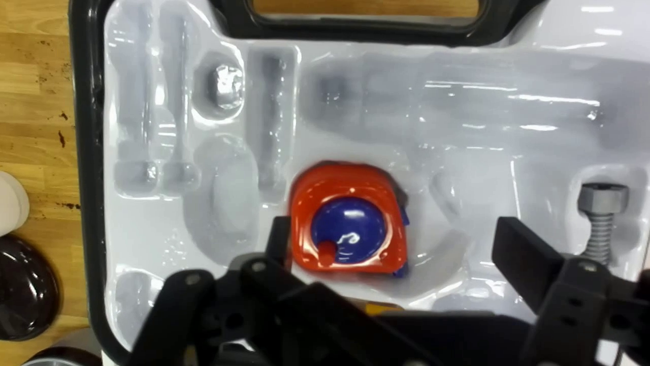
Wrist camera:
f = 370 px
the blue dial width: 3.4 cm.
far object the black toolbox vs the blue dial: The black toolbox.
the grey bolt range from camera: 16.7 cm.
